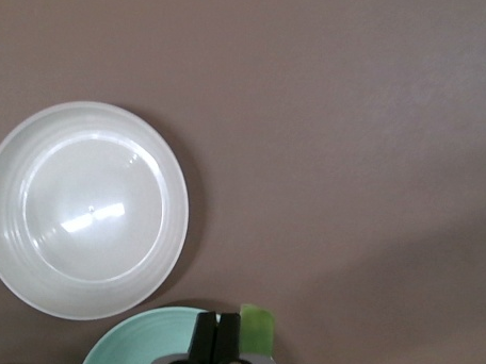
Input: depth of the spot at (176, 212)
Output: I'd say 36.9 cm.
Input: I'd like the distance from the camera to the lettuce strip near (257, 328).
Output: Somewhere near 15.5 cm.
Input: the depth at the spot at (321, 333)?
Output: I'd say 37.3 cm.
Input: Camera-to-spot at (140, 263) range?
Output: About 37.4 cm.
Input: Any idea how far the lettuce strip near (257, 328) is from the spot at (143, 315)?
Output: It comes to 22.3 cm.
